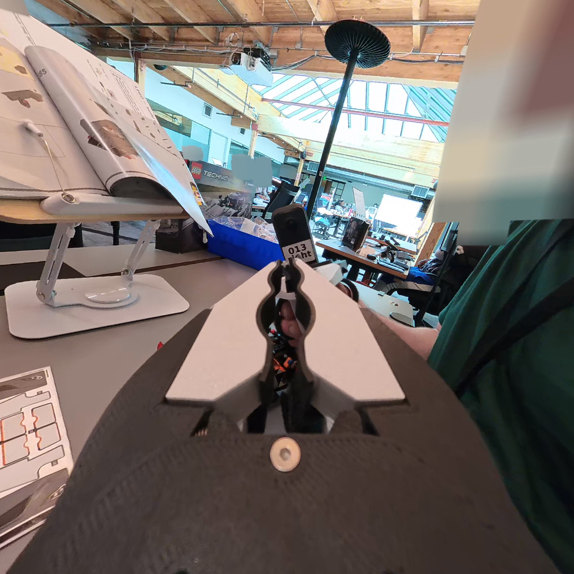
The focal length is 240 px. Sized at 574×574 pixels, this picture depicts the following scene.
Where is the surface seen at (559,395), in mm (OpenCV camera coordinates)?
(208, 83, 184)

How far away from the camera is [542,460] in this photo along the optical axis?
0.626ft

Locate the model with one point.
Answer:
[281, 363]

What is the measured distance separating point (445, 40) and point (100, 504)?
5.06 m

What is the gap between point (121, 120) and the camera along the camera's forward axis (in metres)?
0.40

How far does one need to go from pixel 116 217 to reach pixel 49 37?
0.29 meters

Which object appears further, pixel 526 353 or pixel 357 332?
pixel 526 353

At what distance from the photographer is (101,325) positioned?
1.127 ft

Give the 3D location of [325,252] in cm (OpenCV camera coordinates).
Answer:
(33.7, -30.7, 212.1)

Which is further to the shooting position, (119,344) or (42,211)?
(119,344)

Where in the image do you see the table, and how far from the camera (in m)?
(101, 351), 0.308 m

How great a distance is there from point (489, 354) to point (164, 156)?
594 mm

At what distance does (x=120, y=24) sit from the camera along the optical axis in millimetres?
4350

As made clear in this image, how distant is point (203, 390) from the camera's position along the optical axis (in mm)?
65

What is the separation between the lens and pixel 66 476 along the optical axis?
0.19 m

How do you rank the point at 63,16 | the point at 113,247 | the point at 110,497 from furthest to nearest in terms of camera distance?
the point at 63,16 → the point at 113,247 → the point at 110,497

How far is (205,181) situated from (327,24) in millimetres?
3878

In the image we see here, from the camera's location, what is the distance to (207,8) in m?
4.04

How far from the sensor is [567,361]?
186 mm
